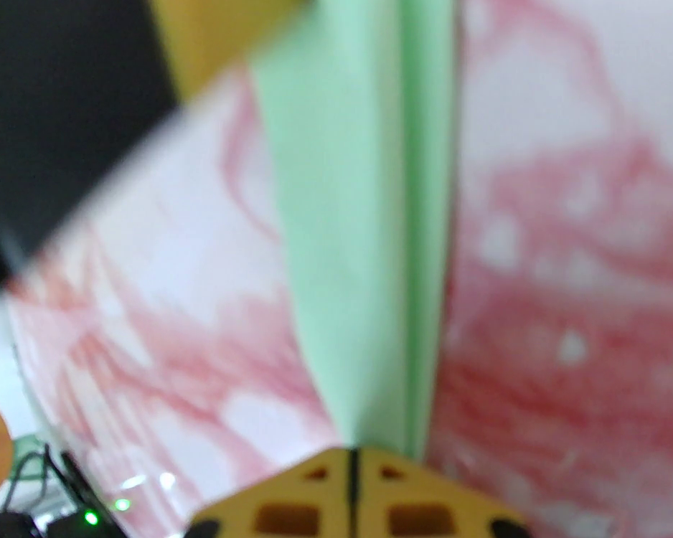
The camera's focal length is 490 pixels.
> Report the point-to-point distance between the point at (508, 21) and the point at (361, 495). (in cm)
7.7 cm
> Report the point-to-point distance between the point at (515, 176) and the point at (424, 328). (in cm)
3.0 cm
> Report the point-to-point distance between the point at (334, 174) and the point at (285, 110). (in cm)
1.8 cm
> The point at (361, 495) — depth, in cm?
7.2 cm
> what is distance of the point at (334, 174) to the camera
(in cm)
8.4 cm
